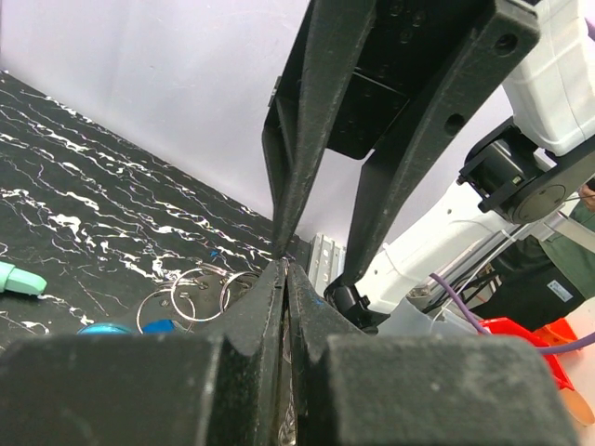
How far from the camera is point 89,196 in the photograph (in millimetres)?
574

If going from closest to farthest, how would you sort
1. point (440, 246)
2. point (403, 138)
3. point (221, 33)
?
point (403, 138)
point (440, 246)
point (221, 33)

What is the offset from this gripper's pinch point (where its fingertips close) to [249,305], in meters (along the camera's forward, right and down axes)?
(-0.052, -0.009, 0.003)

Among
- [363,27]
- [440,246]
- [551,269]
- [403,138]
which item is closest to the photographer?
[363,27]

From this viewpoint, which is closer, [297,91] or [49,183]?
[297,91]

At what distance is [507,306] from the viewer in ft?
5.255

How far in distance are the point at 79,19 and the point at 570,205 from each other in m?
0.980

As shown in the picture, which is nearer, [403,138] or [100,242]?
[403,138]

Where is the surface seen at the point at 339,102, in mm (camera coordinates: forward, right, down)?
(143, 19, -49)

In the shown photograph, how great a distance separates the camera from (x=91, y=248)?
507 millimetres

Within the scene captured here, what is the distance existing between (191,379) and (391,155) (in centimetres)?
15.0

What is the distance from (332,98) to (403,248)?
34.9 centimetres

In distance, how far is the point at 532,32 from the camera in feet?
0.421

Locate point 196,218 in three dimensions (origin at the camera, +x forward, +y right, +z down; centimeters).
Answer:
(66.3, -17.1, -1.3)

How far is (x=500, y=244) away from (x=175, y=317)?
62.9 centimetres

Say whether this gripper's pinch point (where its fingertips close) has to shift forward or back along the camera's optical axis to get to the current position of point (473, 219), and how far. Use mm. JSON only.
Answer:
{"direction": "forward", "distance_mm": 254}

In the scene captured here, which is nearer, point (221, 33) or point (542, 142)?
point (542, 142)

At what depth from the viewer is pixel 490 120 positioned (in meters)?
0.628

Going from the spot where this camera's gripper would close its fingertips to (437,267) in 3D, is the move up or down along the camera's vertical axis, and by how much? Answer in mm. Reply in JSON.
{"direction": "down", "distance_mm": 33}

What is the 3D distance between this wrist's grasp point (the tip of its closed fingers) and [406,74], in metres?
0.101

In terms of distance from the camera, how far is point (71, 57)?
69.2 cm

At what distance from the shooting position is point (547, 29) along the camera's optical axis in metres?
0.257

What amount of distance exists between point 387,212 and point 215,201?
605mm

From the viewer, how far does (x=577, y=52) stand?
277mm

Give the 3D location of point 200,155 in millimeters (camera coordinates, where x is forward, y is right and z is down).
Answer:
(751, -186, -145)

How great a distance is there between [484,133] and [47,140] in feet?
2.494

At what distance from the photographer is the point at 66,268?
0.467 meters
